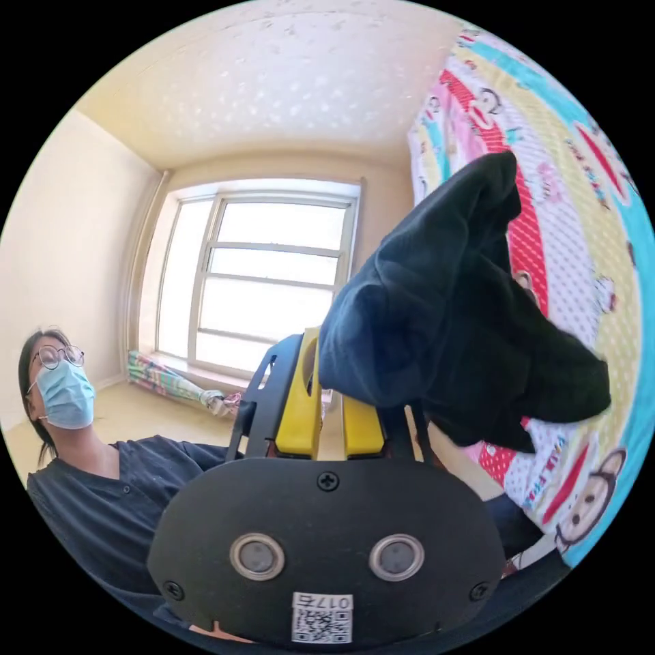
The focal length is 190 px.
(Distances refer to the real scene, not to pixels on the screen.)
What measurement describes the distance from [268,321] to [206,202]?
149.2 cm

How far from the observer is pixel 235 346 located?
1.578 m

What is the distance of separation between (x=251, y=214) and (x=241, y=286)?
28.28 inches

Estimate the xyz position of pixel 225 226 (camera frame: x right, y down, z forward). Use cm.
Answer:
(-95.4, -103.5, 154.4)

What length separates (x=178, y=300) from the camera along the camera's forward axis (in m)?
1.584

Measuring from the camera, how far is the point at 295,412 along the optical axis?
0.069m

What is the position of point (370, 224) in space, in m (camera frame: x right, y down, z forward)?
(0.355, -0.818, 1.289)

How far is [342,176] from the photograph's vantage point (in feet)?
4.144

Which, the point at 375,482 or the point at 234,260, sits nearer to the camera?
the point at 375,482

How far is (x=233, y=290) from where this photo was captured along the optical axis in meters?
1.562

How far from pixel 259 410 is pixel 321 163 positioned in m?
1.900

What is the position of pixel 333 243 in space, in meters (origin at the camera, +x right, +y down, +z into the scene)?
(0.080, -0.764, 1.525)

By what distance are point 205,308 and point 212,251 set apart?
21.74 inches

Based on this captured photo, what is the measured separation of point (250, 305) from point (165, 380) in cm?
107.2

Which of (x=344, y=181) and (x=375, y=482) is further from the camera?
(x=344, y=181)

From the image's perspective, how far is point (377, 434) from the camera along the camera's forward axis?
0.062 m

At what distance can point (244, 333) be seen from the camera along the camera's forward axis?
5.163ft

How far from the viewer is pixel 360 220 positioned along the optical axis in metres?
1.293

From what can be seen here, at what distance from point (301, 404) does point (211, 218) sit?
2.133 metres

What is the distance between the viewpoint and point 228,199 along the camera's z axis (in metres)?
1.513
